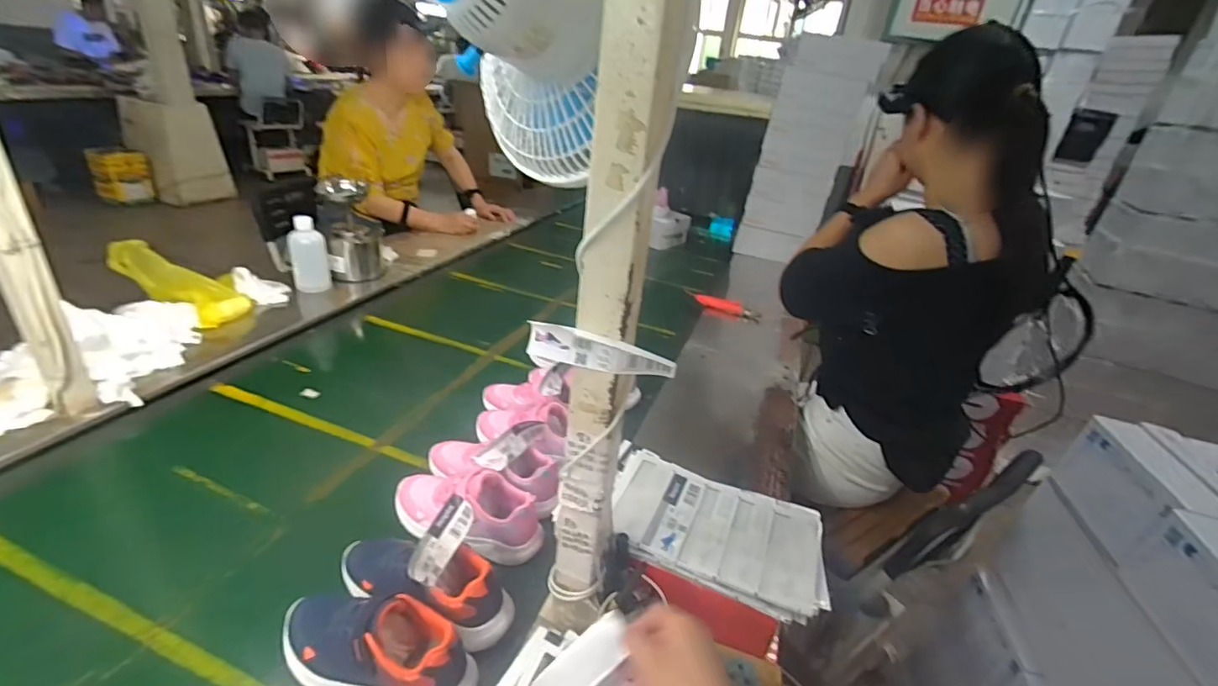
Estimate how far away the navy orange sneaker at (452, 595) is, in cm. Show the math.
Opposite edges: (350, 544), (512, 623)
Actual span across the line of sight ≈ 20.7 cm
Span in pixels = √((512 − 350)² + (623 − 544)²) = 180 px
Focal length ≈ 530 px
Depth = focal length × actual span ÷ span in pixels = 530 × 20.7 ÷ 180 = 61.0 cm
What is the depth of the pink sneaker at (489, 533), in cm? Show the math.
Opposite edges: (395, 488), (544, 537)
Actual span across the line of sight ≈ 21.3 cm
Span in pixels = √((544 − 395)² + (537 − 488)²) = 157 px
Depth = focal length × actual span ÷ span in pixels = 530 × 21.3 ÷ 157 = 71.9 cm
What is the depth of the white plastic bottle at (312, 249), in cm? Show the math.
Opposite edges: (301, 215), (314, 293)
Actual span across the line of sight ≈ 19.2 cm
Span in pixels = √((314 − 301)² + (293 − 215)²) = 79 px
Depth = focal length × actual span ÷ span in pixels = 530 × 19.2 ÷ 79 = 128.8 cm
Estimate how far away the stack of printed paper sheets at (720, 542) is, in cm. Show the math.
Opposite edges: (611, 497), (825, 575)
Actual span across the line of sight ≈ 26.9 cm
Span in pixels = √((825 − 611)² + (575 − 497)²) = 228 px
Depth = focal length × actual span ÷ span in pixels = 530 × 26.9 ÷ 228 = 62.5 cm
